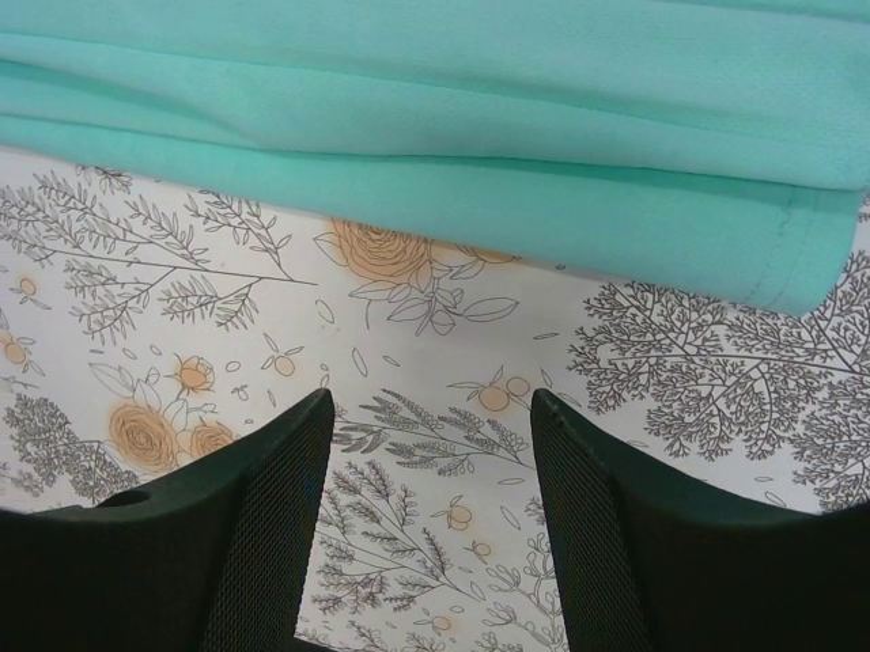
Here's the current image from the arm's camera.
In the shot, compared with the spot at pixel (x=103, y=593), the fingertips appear higher.
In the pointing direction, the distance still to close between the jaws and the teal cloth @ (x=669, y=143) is 0.05 metres.
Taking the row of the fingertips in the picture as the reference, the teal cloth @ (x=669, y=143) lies above it.
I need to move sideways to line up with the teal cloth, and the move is 0.06 metres right.
